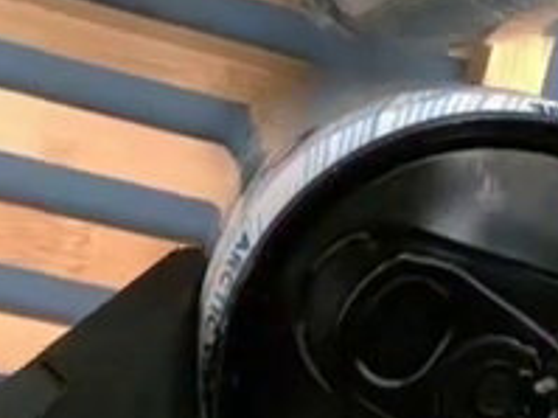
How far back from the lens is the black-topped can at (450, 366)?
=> Around 79 millimeters.
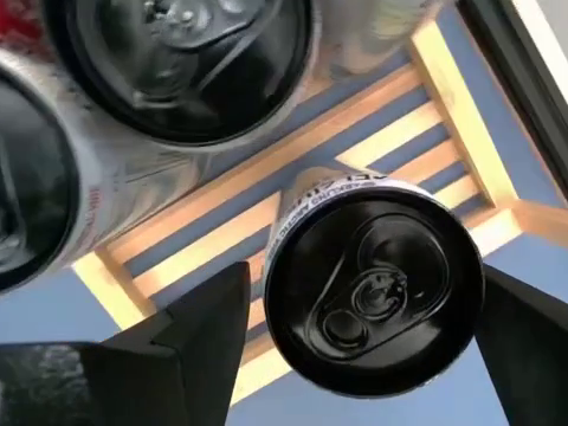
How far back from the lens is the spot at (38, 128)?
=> Around 87 millimeters.
